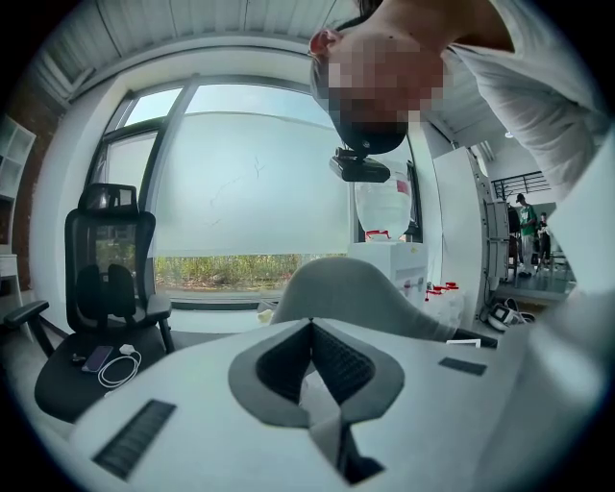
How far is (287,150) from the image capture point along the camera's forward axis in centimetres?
104.2

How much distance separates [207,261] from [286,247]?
0.60m

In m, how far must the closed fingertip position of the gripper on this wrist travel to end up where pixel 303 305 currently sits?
0.20

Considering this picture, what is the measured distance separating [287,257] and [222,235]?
0.50 metres

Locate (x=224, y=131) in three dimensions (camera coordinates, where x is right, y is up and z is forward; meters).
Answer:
(-0.668, 0.939, 0.890)

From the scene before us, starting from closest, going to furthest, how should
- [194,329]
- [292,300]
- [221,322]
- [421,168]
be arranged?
[292,300], [194,329], [221,322], [421,168]

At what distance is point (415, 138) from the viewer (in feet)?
4.15

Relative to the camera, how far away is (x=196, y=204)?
86.2 centimetres

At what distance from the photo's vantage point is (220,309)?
34.51 inches

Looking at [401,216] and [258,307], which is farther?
[258,307]

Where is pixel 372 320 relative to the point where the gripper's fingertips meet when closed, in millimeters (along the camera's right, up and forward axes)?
(156, -131, 213)

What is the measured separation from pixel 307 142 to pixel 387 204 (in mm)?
962

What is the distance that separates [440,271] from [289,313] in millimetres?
1608

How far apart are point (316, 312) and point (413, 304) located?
0.51m

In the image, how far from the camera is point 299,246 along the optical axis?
3.567 feet

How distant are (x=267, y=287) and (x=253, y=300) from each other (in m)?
0.14

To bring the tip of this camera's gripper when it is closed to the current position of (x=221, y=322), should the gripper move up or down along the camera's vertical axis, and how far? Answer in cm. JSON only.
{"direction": "down", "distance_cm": 39.9}

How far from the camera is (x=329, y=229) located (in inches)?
45.41

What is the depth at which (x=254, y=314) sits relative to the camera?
881 millimetres

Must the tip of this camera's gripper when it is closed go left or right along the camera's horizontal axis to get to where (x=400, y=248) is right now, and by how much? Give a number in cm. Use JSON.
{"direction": "right", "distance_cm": 33.4}

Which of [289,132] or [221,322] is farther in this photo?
[289,132]

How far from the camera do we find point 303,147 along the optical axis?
1.08 meters

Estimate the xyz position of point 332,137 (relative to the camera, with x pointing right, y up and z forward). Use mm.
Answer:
(232, 1020, 1153)

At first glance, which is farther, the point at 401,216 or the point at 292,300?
the point at 401,216

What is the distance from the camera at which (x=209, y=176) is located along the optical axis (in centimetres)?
88.0

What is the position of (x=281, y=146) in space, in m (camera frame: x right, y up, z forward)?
(-0.210, 0.816, 1.026)

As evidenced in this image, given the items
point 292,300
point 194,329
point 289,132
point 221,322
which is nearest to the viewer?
point 292,300
